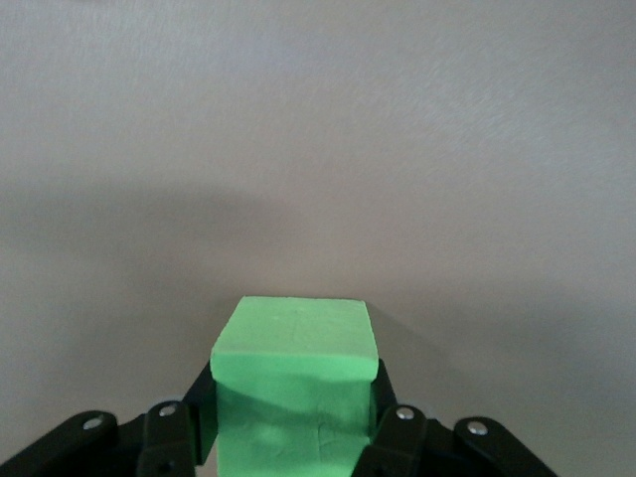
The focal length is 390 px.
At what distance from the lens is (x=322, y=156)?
17.2 centimetres

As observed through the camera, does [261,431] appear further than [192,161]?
No

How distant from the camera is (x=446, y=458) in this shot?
103mm

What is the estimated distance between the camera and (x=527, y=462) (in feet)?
0.302

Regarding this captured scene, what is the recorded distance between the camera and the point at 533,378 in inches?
7.68

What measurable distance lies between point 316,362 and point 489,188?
112mm

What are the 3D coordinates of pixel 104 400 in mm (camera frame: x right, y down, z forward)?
(-111, 81, 196)

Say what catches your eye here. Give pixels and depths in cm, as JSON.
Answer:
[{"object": "green block", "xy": [294, 343], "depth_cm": 13.3}]

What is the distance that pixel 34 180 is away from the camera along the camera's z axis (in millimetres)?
173

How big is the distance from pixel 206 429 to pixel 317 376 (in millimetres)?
41

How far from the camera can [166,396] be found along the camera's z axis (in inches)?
7.70

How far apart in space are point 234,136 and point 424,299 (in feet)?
0.383

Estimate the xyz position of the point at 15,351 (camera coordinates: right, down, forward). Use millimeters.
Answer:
(-152, 54, 190)

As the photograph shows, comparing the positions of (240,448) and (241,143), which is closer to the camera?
(240,448)

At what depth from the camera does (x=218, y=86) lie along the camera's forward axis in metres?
0.165

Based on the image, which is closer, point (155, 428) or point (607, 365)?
point (155, 428)

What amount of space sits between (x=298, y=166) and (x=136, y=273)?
0.092 metres

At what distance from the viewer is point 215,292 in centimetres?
18.5
